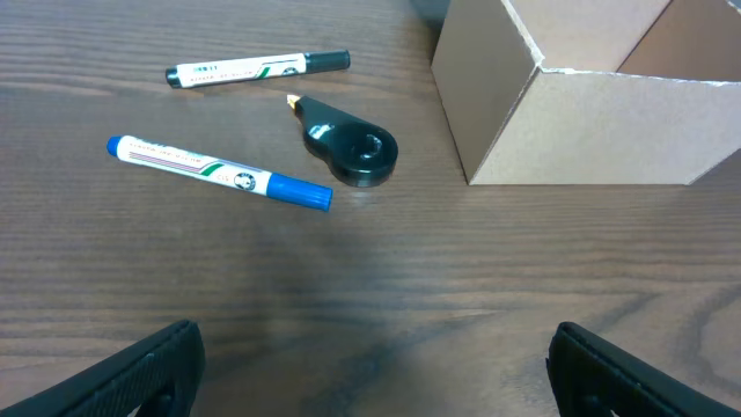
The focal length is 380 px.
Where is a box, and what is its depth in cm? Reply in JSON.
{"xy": [591, 88], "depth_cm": 19.6}
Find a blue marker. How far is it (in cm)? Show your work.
Position in the image: (206, 168)
Edges: (107, 143), (330, 201)
Size in pixels = sqrt((330 - 107)^2 + (201 - 143)^2) = 230 px
Physical size: about 14.0 cm
Depth = focal length * physical size / size in pixels = 380 * 14.0 / 230 = 23.1 cm
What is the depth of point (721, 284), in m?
0.251
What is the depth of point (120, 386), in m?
0.067
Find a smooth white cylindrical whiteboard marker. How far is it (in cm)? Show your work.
Position in the image: (189, 75)
Edges: (165, 77), (349, 60)
Size in pixels = sqrt((349 - 165)^2 + (77 - 60)^2) = 185 px
Physical size: about 13.9 cm
Depth = focal length * physical size / size in pixels = 380 * 13.9 / 185 = 28.6 cm
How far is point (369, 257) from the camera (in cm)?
22.5
